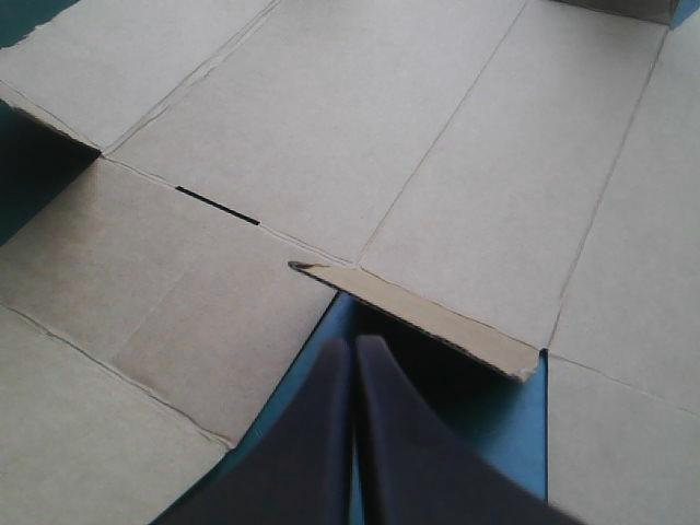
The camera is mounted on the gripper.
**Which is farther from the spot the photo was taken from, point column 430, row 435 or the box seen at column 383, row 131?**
box seen at column 383, row 131

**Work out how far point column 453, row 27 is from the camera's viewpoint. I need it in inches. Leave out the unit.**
15.8

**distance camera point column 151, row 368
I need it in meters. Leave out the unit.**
0.257

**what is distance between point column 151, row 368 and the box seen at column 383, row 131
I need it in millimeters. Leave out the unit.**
192

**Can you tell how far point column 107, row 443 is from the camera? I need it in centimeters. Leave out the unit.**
23.8

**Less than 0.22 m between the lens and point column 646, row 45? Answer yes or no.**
no

